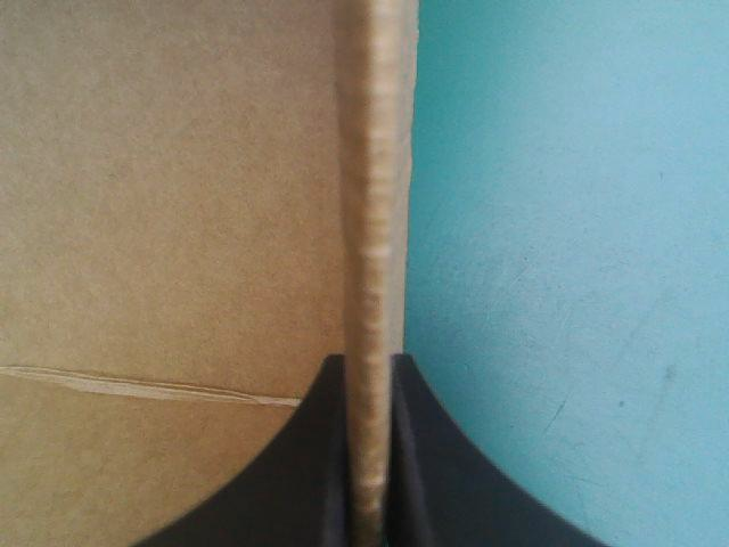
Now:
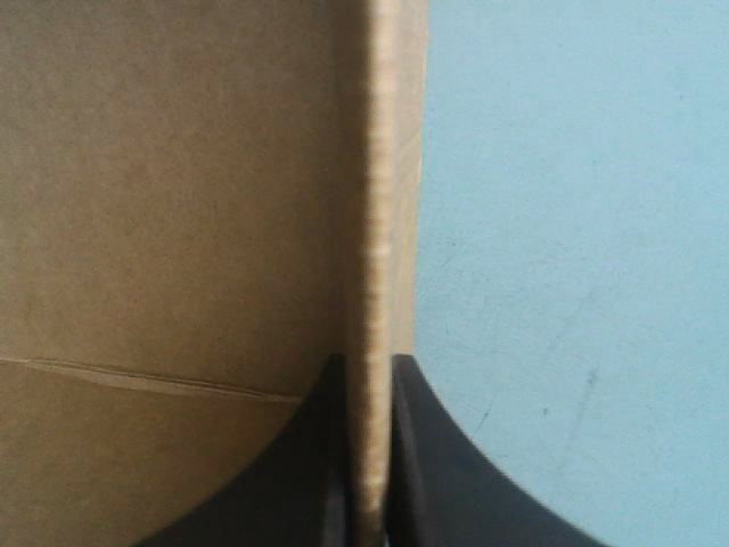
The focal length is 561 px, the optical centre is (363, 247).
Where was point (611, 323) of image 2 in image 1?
[688, 321]
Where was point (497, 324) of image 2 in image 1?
[569, 325]
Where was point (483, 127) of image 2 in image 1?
[549, 157]
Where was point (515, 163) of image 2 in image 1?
[581, 184]
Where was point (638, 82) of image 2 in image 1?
[705, 99]
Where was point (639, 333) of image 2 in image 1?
[720, 330]
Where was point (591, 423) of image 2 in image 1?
[671, 416]
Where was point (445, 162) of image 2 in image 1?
[516, 190]
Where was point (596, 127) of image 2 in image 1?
[662, 144]
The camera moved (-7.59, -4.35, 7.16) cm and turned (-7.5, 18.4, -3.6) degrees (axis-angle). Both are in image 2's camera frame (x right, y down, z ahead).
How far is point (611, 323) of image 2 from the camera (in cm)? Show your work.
In image 1: (688, 321)
Lens distortion: small
Corrected for the turn = (688, 321) rotated by (7.5, -18.4, 3.6) degrees = (475, 255)
Disparity in x = 475 - 611 = -136 px
Pixels from centre = 475 - 363 = 112 px
Depth = (focal length * move right - pixels from centre * move ahead) / disparity = (561 * (-7.59) - 112 * 7.16) / (-136) = (-4257.99 - 801.92) / (-136) = -5059.91 / (-136) = 37.2 cm
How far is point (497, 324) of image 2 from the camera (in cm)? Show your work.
In image 1: (569, 325)
Lens distortion: small
Corrected for the turn = (569, 325) rotated by (7.5, -18.4, 3.6) degrees = (376, 254)
Disparity in x = 376 - 497 = -121 px
Pixels from centre = 376 - 363 = 13 px
Depth = (focal length * move right - pixels from centre * move ahead) / disparity = (561 * (-7.59) - 13 * 7.16) / (-121) = (-4257.99 - 93.08) / (-121) = -4351.07 / (-121) = 36.0 cm
